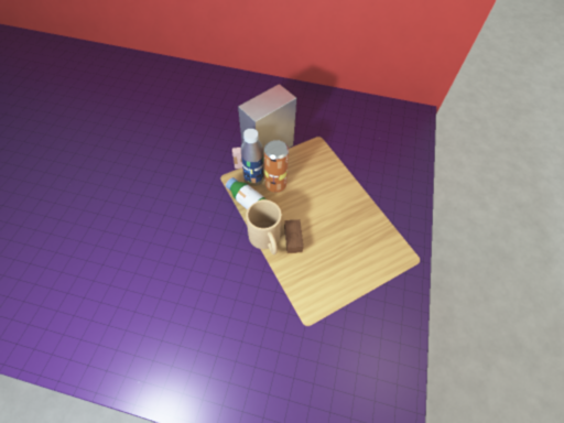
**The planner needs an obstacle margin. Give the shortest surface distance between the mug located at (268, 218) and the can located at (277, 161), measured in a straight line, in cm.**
8.0 cm.

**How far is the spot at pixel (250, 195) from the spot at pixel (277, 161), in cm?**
10.3 cm.

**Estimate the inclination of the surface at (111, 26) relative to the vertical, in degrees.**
0 degrees.

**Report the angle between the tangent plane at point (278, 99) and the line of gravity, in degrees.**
89 degrees.

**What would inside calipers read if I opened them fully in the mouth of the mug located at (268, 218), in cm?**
6.5 cm.

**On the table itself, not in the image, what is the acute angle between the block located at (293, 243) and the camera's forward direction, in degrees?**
7 degrees.

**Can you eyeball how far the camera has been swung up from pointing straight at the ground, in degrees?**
32 degrees.

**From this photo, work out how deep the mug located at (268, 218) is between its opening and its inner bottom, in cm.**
8.5 cm.

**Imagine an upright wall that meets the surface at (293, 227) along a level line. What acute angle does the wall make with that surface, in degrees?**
89 degrees.

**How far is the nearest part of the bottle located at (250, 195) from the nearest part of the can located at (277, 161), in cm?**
3.4 cm.

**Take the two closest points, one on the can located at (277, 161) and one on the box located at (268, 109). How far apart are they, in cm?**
4.3 cm.

